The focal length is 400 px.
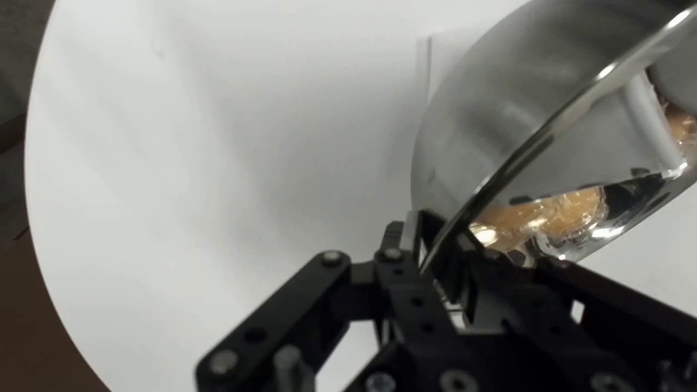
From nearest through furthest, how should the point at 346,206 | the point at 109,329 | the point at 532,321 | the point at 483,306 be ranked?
the point at 532,321
the point at 483,306
the point at 346,206
the point at 109,329

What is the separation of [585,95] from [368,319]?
90mm

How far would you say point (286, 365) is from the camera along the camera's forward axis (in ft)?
0.29

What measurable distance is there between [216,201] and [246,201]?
0.02m

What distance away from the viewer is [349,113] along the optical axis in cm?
28.2

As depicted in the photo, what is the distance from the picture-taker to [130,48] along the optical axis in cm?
25.1

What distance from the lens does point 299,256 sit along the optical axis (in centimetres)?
35.1

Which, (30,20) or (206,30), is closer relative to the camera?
(206,30)

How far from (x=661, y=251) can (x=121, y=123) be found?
469 mm

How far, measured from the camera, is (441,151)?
0.15 m

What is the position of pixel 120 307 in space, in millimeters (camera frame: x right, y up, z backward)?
(-214, -102, -371)

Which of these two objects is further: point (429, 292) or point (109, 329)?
point (109, 329)

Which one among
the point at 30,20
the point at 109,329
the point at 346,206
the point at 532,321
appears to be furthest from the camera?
the point at 30,20

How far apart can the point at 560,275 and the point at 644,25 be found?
70 millimetres

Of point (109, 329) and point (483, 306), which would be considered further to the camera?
point (109, 329)

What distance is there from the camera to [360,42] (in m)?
0.26

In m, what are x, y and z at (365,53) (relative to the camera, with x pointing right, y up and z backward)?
(0.009, 0.095, -0.262)

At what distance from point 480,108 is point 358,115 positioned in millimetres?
158

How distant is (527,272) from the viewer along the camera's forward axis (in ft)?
0.42

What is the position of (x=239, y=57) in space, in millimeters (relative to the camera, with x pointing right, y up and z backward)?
(-72, 91, -258)

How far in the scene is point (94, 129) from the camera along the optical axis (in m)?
0.28

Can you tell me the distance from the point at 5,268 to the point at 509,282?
963 millimetres

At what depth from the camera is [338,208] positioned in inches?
12.73
